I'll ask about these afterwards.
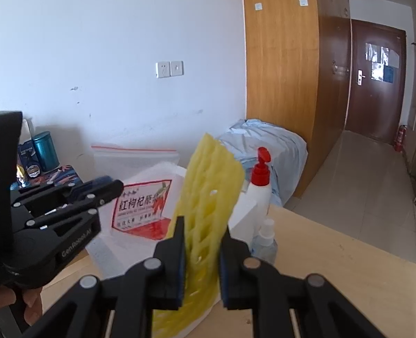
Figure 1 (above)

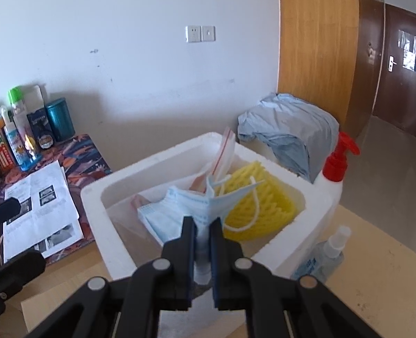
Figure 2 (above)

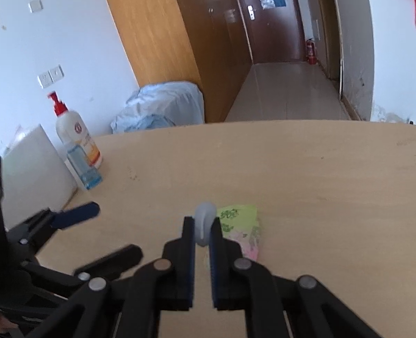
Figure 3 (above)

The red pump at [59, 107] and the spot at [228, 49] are 2335 millimetres apart.
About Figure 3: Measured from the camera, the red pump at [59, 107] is 344 millimetres away.
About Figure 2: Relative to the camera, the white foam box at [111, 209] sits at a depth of 182 millimetres.
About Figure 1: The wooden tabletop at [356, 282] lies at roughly 270 millimetres from the camera.
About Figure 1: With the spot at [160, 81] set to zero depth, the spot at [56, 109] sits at -354 millimetres.
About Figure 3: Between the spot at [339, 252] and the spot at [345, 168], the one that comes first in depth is the spot at [339, 252].
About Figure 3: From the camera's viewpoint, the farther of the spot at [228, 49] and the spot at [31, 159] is the spot at [228, 49].
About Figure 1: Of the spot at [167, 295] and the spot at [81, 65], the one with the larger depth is the spot at [81, 65].
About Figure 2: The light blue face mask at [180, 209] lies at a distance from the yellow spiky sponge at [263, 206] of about 70 millimetres.
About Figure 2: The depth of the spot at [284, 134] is 1126 millimetres.
